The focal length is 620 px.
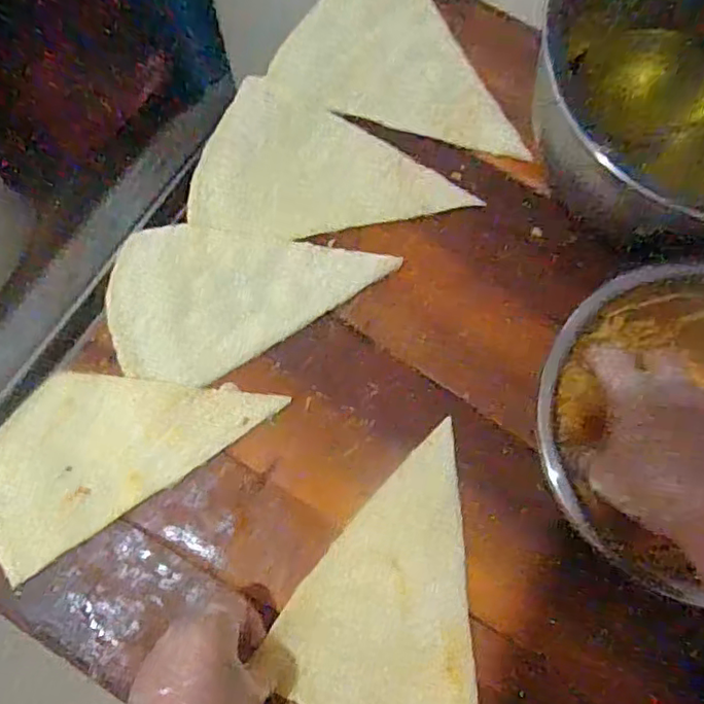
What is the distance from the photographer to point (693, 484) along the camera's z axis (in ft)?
1.517

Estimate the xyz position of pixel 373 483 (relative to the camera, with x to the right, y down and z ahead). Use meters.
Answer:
(0.017, 0.109, 0.506)

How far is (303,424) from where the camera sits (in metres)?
0.515

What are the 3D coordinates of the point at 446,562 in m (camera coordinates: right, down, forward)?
(0.074, 0.167, 0.481)

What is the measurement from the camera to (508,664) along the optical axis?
1.493 ft

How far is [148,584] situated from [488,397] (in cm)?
31.2

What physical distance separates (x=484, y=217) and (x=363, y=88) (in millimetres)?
165

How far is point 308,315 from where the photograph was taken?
542 millimetres

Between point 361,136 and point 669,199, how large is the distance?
0.265 meters

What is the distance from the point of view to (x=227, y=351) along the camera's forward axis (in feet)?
1.732

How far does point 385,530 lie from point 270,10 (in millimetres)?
673

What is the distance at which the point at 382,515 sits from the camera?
1.638 feet

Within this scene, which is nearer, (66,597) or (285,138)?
(66,597)

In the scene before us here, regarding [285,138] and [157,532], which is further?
[285,138]

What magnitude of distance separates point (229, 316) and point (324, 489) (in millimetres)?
168

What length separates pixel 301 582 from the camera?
48.3 centimetres

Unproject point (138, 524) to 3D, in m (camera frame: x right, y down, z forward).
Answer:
(-0.173, 0.139, 0.484)

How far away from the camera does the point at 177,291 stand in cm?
52.5

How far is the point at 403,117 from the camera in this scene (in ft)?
1.937

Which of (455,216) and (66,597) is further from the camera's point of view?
(455,216)

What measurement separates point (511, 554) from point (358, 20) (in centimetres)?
49.7
